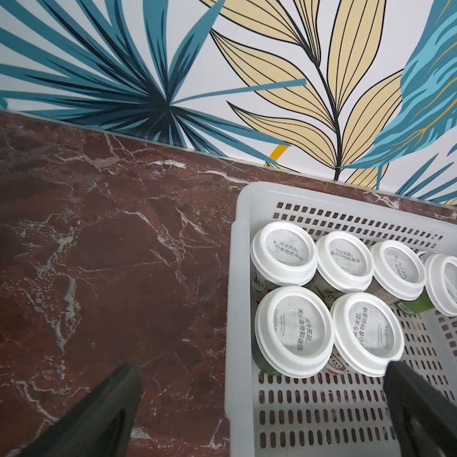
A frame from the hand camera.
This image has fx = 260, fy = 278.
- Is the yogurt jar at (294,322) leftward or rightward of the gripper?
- right
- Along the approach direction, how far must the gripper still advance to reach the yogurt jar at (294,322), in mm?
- 107 mm
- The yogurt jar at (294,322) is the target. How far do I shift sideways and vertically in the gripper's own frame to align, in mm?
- 29 mm right, then 87 mm down
